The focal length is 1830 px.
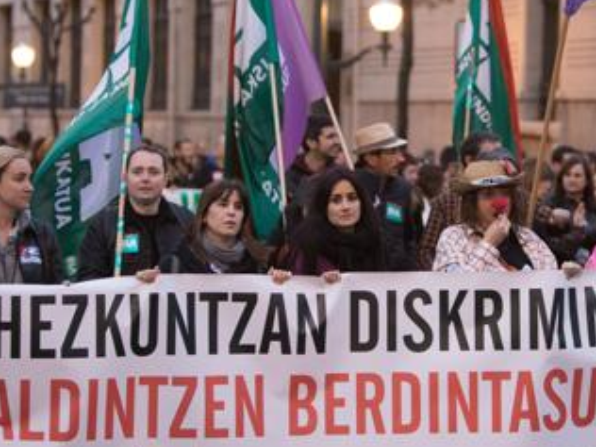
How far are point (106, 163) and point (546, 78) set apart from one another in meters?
16.7

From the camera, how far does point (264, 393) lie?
6535 mm

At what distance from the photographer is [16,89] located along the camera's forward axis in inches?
1284

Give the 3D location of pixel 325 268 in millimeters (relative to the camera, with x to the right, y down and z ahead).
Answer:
(103, 171, 6914)

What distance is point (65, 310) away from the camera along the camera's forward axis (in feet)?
21.6

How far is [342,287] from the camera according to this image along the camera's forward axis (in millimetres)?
6575

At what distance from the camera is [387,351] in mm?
6576

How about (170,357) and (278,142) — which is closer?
(170,357)

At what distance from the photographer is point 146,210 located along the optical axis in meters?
7.58

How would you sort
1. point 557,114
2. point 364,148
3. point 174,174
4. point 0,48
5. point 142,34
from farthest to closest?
point 0,48 > point 557,114 > point 174,174 > point 364,148 > point 142,34

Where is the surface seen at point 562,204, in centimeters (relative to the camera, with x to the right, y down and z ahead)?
(159, -11, 1095)

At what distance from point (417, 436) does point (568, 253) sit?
12.3 ft

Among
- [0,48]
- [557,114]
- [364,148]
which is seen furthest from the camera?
[0,48]

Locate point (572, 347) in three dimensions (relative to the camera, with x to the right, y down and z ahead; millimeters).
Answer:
(998, 454, 6623)

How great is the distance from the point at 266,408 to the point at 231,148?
3.24 meters

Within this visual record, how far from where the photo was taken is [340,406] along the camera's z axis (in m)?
6.54

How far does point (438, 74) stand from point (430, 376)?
21644 millimetres

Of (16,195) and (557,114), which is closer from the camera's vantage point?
(16,195)

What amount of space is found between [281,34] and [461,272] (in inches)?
150

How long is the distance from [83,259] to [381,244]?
4.16 ft

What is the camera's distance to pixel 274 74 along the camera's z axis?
372 inches

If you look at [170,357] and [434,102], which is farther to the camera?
[434,102]

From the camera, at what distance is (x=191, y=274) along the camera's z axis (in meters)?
6.70
